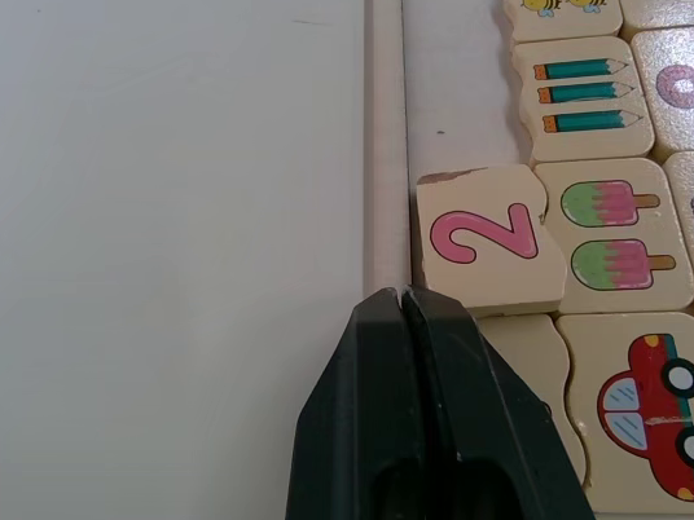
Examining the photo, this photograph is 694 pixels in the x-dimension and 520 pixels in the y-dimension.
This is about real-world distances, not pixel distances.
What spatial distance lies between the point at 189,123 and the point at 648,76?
0.384 ft

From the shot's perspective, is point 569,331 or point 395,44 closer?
point 569,331

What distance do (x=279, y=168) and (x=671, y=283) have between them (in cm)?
9.1

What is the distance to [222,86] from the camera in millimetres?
144

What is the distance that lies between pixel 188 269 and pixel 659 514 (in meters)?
0.11

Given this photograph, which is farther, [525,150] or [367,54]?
[367,54]

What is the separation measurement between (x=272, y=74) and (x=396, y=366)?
10.2cm

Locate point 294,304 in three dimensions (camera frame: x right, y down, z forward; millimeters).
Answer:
(-12, 10, 115)

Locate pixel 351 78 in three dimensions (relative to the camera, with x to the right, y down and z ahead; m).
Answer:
(0.001, -0.049, 0.137)

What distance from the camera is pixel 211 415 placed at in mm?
108

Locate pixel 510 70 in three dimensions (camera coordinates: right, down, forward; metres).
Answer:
(0.041, -0.048, 0.127)

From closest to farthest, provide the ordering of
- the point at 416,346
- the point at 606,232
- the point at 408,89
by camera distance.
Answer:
the point at 416,346 < the point at 606,232 < the point at 408,89

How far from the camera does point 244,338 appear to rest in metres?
0.11

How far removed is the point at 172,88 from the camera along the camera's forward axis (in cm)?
14.6

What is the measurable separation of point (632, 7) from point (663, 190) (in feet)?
0.18

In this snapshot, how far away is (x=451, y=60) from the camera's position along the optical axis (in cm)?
13.3

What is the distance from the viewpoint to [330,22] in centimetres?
14.6

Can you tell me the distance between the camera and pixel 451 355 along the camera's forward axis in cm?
7.3

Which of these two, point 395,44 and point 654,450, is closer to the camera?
point 654,450

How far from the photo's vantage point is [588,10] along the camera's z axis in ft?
0.42

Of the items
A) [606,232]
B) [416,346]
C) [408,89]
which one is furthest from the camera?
[408,89]

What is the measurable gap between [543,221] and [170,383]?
8.8 centimetres

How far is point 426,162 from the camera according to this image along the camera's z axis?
0.12 meters
